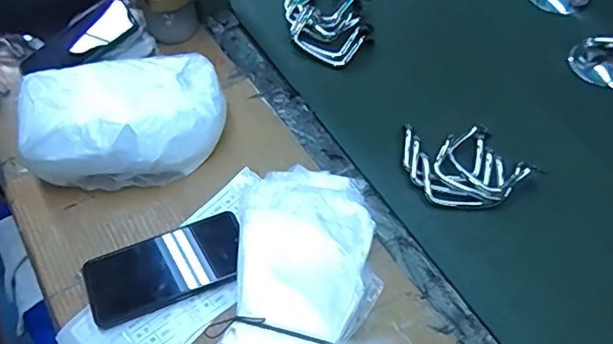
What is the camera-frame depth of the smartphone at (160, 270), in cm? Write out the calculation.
Edge pixels: (88, 299), (238, 243)
Real size across the line of sight ≈ 16.4 cm
Size in the image = sqrt((238 - 88)^2 + (299 - 243)^2) = 160 px
Focal length ≈ 520 px
Depth = focal length * real size / size in the image = 520 * 16.4 / 160 = 53.3 cm
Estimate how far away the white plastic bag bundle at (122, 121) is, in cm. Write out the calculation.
Edge pixels: (17, 136), (226, 113)
Real size across the line of sight ≈ 23.8 cm
Size in the image = sqrt((226 - 17)^2 + (136 - 113)^2) = 210 px
Depth = focal length * real size / size in the image = 520 * 23.8 / 210 = 58.9 cm
